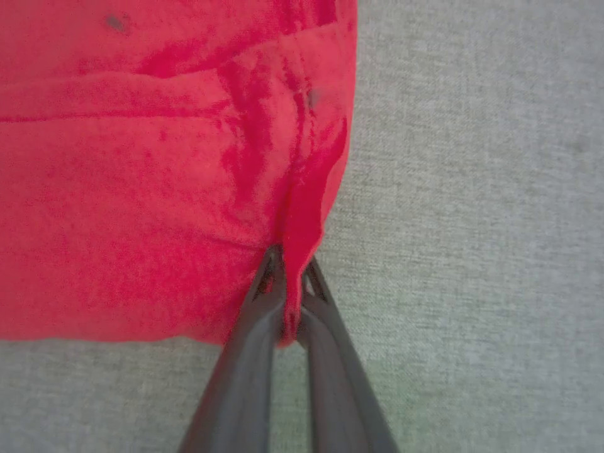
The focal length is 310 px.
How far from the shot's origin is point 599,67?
0.417 ft

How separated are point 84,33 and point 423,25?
0.390 ft

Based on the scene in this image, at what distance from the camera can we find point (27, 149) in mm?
89

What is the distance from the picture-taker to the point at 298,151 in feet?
0.323

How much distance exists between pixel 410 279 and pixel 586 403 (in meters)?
0.078

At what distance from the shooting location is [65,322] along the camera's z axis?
0.293ft

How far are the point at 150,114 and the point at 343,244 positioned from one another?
74 mm

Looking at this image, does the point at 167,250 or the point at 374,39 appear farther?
the point at 374,39

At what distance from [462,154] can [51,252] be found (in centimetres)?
13.8

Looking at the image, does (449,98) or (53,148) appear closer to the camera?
(53,148)

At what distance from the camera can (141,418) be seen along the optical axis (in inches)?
3.57

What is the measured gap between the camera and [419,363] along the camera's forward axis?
0.103 meters

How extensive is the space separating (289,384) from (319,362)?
0.037 m

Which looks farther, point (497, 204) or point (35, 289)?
point (497, 204)

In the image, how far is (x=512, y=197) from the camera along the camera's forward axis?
0.369 feet

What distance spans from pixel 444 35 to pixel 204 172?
10.2 centimetres

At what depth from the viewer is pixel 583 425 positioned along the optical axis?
0.111 metres

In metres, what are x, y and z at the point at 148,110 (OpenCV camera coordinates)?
(-0.048, -0.037, 0.094)

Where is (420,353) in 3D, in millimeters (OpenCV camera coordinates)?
(38, 41, 103)

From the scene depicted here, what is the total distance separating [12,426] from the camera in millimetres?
86

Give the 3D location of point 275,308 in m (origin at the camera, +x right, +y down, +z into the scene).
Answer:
(-0.006, 0.020, 0.077)
